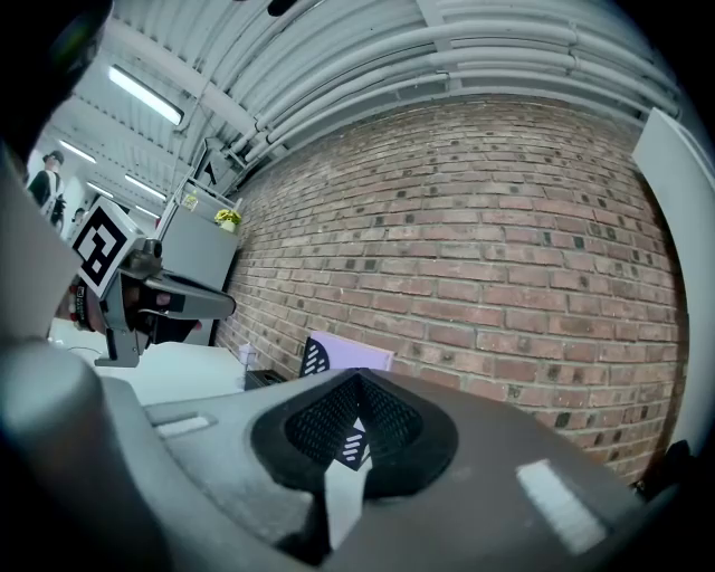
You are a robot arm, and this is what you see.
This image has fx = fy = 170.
quick check: the surface at (429, 259) or the surface at (399, 435) closer to cam?
A) the surface at (429, 259)
B) the surface at (399, 435)
Answer: B
Determine whether the surface at (296, 228) or the surface at (287, 399) is closer to the camera.
A) the surface at (287, 399)
B) the surface at (296, 228)
Answer: A
What's the depth of the surface at (391, 215) in this frame?
A) 0.578 meters
B) 0.937 meters
Answer: A
how far is it the surface at (429, 259) to the surface at (399, 435)
A) 0.471 meters
B) 0.312 meters
Answer: A
How much larger is the depth of the surface at (473, 292) than that of the surface at (331, 387)?
A) 0.498 meters
B) 0.307 meters
Answer: B
